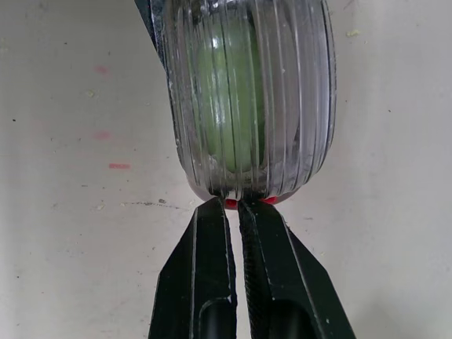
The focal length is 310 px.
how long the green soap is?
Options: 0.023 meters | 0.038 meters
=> 0.038 meters
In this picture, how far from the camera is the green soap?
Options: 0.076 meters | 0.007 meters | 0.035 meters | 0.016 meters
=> 0.076 meters
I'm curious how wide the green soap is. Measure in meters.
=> 0.017 meters
